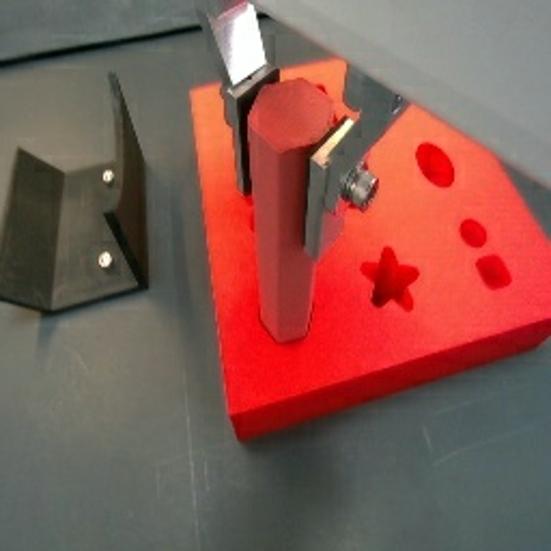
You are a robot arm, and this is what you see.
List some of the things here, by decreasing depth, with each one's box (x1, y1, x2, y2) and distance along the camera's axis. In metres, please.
black metal bracket: [0, 73, 149, 312]; 0.288 m
red shape sorter board: [192, 84, 551, 439]; 0.218 m

